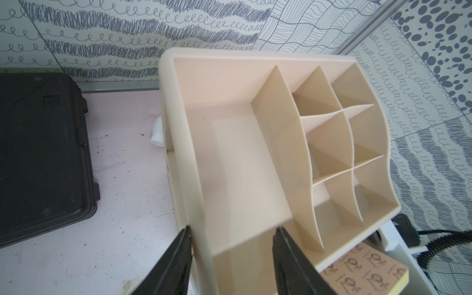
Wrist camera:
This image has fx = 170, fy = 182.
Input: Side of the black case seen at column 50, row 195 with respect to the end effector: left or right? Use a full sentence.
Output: The black case seen at column 50, row 195 is positioned to the gripper's left.
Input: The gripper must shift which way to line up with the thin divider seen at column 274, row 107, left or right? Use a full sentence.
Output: The thin divider seen at column 274, row 107 is positioned to the gripper's right.
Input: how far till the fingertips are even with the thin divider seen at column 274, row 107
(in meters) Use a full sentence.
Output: The approach-axis offset between the TCP and the thin divider seen at column 274, row 107 is 0.095 meters.
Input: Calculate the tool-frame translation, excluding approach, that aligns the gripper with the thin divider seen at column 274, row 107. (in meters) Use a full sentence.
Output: Aligning the claw with the thin divider seen at column 274, row 107 in the gripper frame takes 0.040 meters right and 0.045 meters up.
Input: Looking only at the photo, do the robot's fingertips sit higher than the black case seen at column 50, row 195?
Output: No.
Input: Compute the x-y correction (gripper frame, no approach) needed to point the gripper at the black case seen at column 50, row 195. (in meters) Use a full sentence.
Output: To line the gripper up with the black case seen at column 50, row 195 in its own frame, it should move 0.242 meters left and 0.068 meters down.
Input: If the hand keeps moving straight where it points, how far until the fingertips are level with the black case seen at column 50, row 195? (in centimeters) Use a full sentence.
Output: In the pointing direction, the distance still to close between the jaws and the black case seen at column 50, row 195 is 10.4 centimeters.
